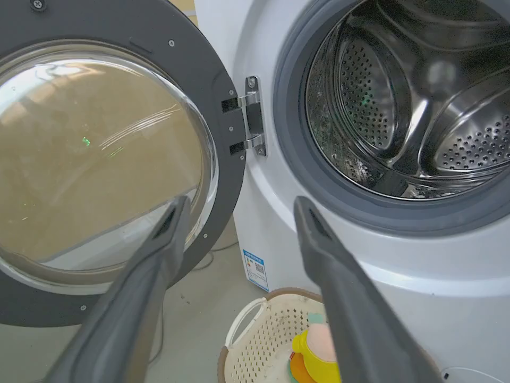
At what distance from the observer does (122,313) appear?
6.0 centimetres

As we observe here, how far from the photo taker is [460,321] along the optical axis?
1.173 feet

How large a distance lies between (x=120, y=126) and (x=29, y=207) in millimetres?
156

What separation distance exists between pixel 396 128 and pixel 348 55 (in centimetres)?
22.4

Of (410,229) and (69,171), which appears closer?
(69,171)

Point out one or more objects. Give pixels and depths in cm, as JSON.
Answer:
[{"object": "hinge", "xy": [251, 116], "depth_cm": 44.6}]

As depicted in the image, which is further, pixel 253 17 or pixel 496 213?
pixel 253 17

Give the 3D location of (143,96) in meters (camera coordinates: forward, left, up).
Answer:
(0.340, 0.151, 0.128)

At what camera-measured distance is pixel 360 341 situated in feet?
0.205

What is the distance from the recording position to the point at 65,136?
30.7 centimetres

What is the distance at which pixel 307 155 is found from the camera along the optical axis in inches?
18.25

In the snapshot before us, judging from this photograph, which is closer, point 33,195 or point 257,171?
point 33,195

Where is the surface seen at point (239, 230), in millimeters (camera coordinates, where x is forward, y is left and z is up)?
(633, 38, -96)

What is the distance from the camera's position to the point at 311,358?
439 mm

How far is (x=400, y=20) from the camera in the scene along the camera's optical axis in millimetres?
565

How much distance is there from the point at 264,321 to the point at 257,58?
0.479 meters

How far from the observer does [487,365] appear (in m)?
0.356

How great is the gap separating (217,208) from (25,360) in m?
0.653
